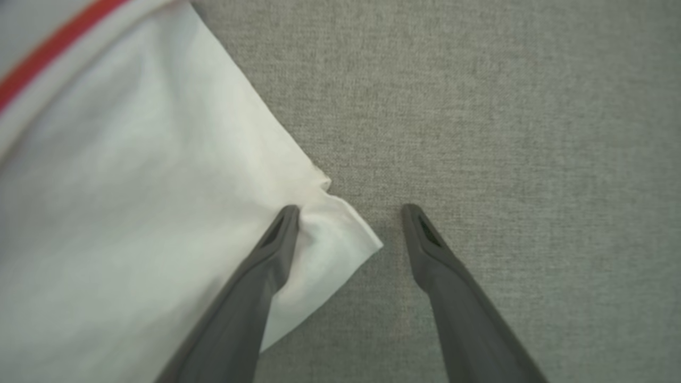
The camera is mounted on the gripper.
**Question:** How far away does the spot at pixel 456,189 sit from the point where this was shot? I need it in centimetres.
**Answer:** 10.1 centimetres

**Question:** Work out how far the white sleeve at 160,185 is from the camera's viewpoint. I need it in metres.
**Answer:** 0.090 metres

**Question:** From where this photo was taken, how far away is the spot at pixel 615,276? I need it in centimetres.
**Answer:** 10.6 centimetres

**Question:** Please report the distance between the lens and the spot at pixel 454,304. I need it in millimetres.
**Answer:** 71 millimetres

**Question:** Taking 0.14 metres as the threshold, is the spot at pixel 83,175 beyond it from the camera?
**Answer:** no

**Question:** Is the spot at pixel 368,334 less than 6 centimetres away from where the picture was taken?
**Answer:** no

